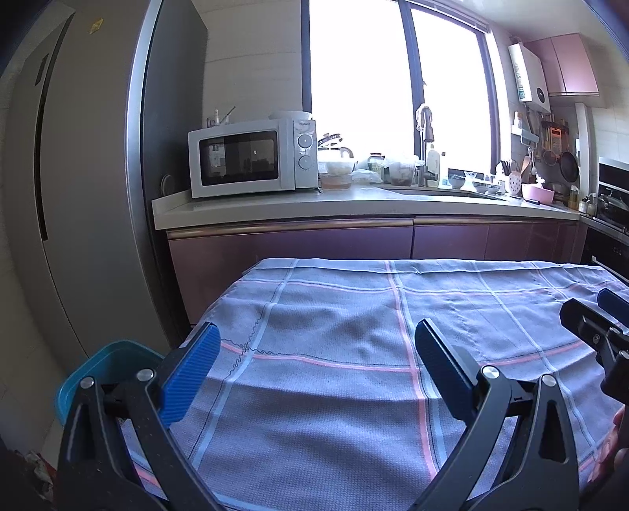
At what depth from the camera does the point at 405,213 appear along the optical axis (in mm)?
655

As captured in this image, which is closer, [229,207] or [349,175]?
[229,207]

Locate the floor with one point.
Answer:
[52, 447]

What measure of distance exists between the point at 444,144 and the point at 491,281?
51.77 inches

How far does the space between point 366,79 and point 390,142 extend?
0.403 metres

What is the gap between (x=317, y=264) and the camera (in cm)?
41.6

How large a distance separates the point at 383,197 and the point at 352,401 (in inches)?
24.46

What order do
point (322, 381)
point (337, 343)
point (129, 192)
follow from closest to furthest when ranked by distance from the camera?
point (322, 381), point (337, 343), point (129, 192)

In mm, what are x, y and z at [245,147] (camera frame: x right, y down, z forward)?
(-236, -354, 724)

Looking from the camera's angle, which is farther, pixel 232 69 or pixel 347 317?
pixel 232 69

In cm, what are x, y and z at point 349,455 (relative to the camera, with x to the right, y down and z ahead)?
(2.2, 13.7, 12.1)

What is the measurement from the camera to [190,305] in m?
0.674

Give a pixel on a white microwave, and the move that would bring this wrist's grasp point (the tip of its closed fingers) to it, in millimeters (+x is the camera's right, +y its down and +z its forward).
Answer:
(251, 157), offset (-216, -356, 607)

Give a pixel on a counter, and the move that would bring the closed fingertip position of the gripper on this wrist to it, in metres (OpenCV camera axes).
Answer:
[354,204], offset (0.099, -0.165, 0.500)

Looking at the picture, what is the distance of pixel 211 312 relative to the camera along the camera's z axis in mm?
283

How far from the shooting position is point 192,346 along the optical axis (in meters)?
0.087

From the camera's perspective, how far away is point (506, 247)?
745mm

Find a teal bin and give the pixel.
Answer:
(102, 365)

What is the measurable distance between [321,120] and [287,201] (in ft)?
2.579

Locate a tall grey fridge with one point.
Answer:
[79, 177]

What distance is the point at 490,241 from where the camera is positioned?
0.723 metres

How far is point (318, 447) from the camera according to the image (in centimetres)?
12.9
